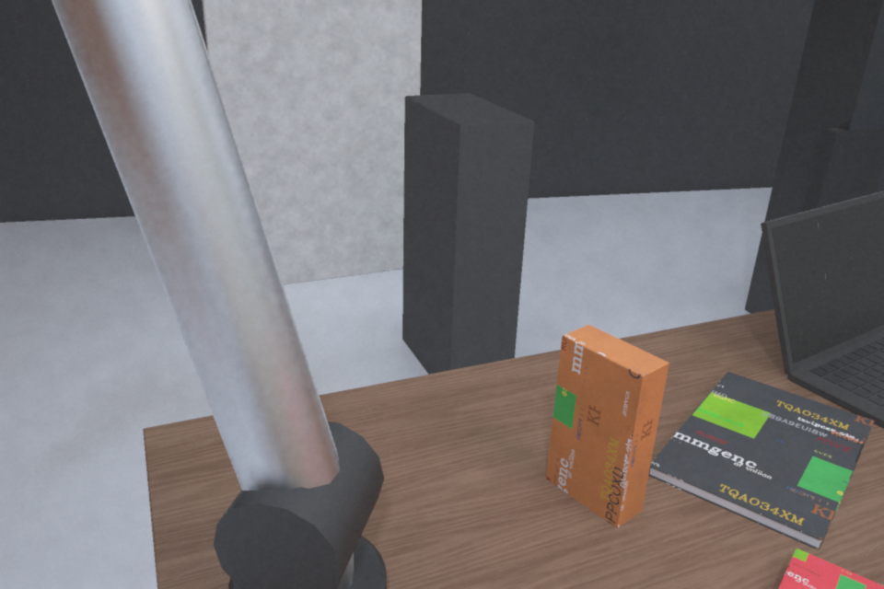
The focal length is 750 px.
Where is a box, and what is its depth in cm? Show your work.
Position in the image: (605, 422)
Endpoints: (552, 417), (655, 436)
Apparent size = √((655 - 552)² + (436 - 417)²) = 105 px
Real size ≈ 9.7 cm
Depth = focal length × real size / apparent size = 750 × 9.7 / 105 = 69.3 cm
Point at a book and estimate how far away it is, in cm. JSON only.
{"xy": [766, 456], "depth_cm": 77.6}
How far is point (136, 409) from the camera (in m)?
2.30
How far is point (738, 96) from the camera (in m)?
4.39
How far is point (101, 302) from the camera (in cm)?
296.0
